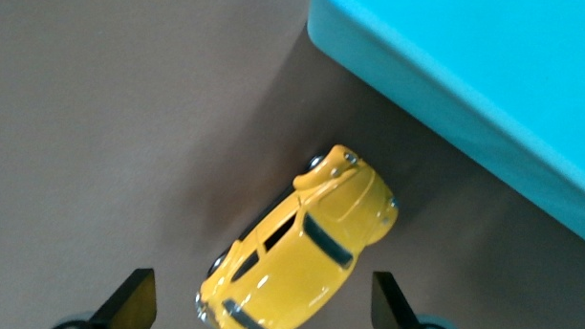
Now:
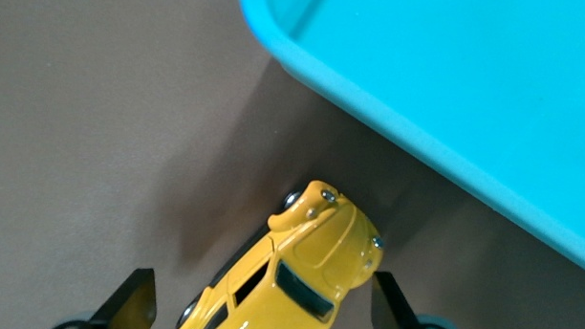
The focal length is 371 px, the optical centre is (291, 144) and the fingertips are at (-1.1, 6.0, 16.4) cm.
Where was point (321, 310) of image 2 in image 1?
[342, 259]
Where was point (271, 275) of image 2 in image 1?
[298, 226]
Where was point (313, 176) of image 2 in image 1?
[335, 142]
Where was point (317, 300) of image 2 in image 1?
[338, 250]
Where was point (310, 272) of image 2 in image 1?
[332, 224]
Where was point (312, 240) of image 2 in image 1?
[335, 196]
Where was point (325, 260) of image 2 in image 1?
[346, 215]
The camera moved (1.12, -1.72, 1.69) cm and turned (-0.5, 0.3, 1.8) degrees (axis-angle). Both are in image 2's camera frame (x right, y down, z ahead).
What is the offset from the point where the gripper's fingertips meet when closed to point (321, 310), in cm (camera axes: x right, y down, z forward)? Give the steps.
In image 1: (342, 259)
Lens distortion: small
Without the rotation = (342, 259) rotated by (0.5, -0.3, -1.8) degrees = (343, 254)
Parallax in y = 254 - 310 = -56 px
Pixels from centre = 254 - 144 = 110 px
Depth = (focal length * move down - pixels from centre * move ahead) / parallax = (371 * (-1.72) - 110 * 1.69) / (-56) = (-638.12 - 185.9) / (-56) = -824.02 / (-56) = 14.7 cm
Right of the camera = (x - centre x) * depth / focal length = (321 - 291) * 14.7 / 371 = 1.2 cm
Down from the camera = (y - centre y) * depth / focal length = (310 - 144) * 14.7 / 371 = 6.6 cm
From the fingertips = (right, down, depth) - fingertips = (1.2, 6.6, 14.7) - (-1.1, 6.0, 16.4) = (2.3, 0.6, -1.7) cm
Is that point where the fingertips would close? maybe
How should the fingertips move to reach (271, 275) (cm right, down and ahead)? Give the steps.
In image 1: (298, 226)
Lens distortion: small
Without the rotation = (298, 226) rotated by (0.5, -0.3, -1.8) degrees = (299, 222)
Parallax in y = 222 - 275 = -53 px
Pixels from centre = 222 - 144 = 78 px
Depth = (focal length * move down - pixels from centre * move ahead) / parallax = (371 * (-1.72) - 78 * 1.69) / (-53) = (-638.12 - 131.82) / (-53) = -769.94 / (-53) = 14.5 cm
Right of the camera = (x - centre x) * depth / focal length = (271 - 291) * 14.5 / 371 = -0.8 cm
Down from the camera = (y - centre y) * depth / focal length = (275 - 144) * 14.5 / 371 = 5.1 cm
From the fingertips = (right, down, depth) - fingertips = (-0.8, 5.1, 14.5) - (-1.1, 6.0, 16.4) = (0.3, -0.9, -1.9) cm
Is that point where the fingertips would close? maybe
